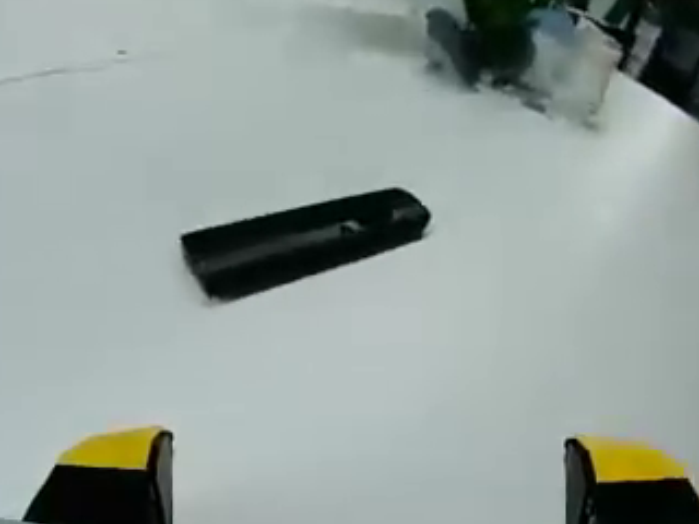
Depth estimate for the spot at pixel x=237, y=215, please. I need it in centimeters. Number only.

26

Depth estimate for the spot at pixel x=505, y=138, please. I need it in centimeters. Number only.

46

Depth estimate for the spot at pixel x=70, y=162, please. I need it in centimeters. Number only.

25

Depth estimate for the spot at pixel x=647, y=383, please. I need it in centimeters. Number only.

24

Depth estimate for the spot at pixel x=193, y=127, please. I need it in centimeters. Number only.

32

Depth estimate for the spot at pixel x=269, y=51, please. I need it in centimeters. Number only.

48

